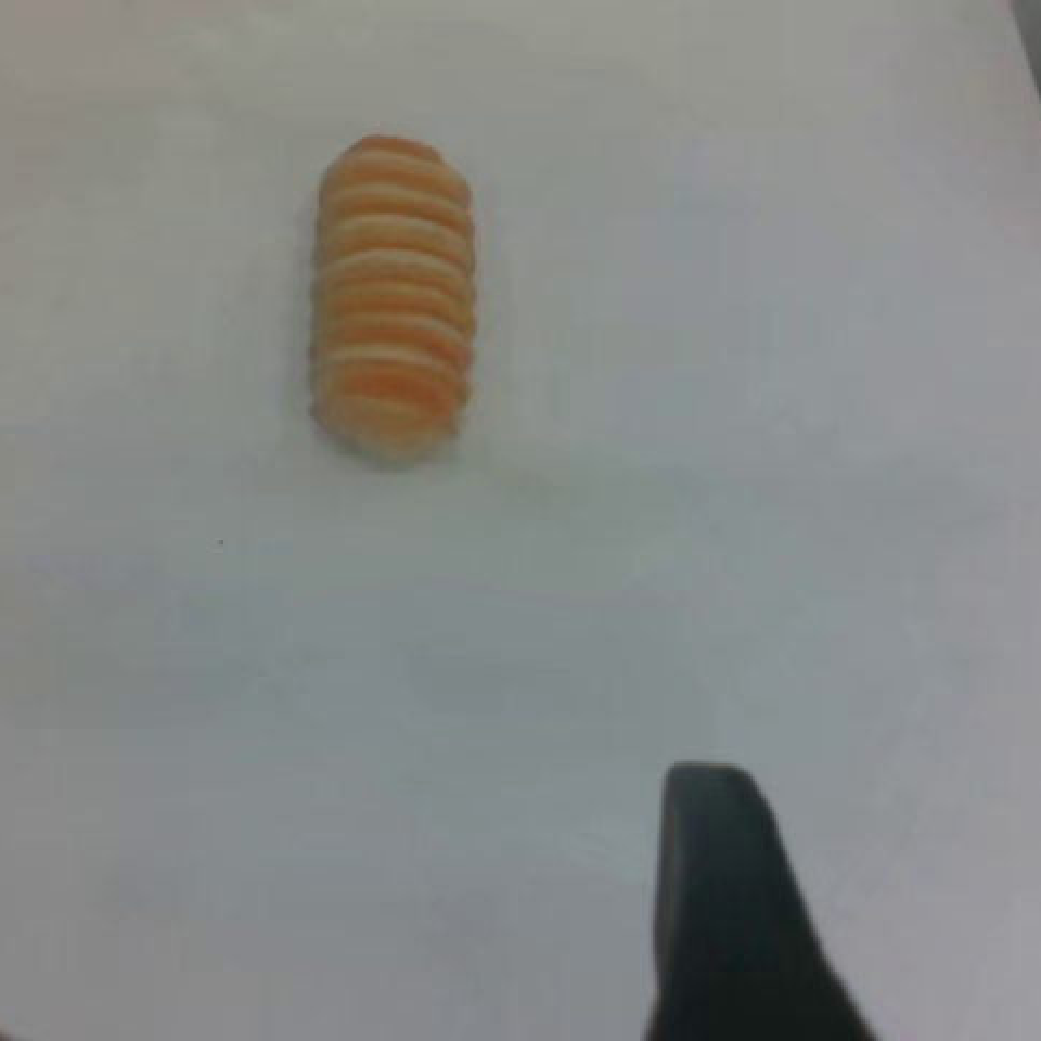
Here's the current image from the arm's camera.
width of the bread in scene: 6cm.
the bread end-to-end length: 14cm.
